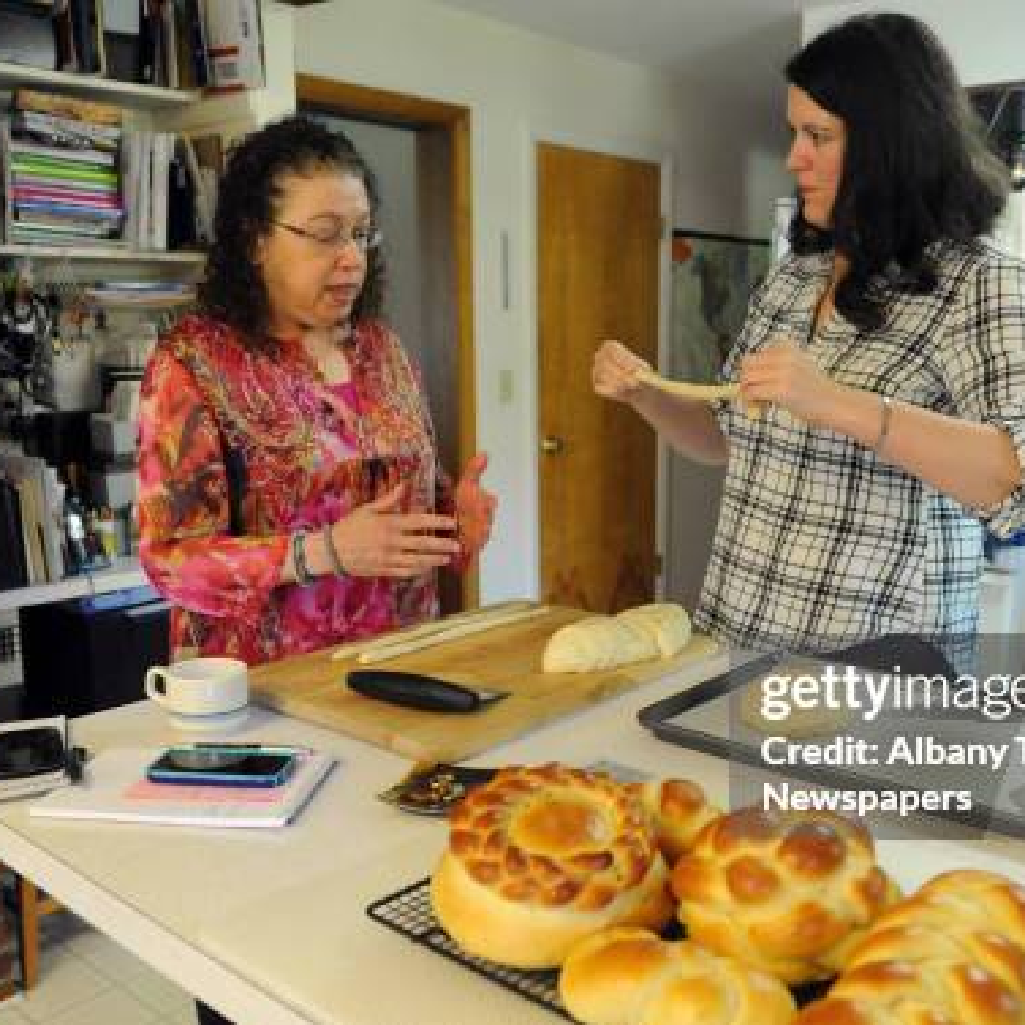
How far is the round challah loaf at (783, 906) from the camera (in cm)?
65.3
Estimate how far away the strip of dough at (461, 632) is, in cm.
143.7
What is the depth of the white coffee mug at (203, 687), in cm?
119.4
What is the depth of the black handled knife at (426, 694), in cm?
118.2
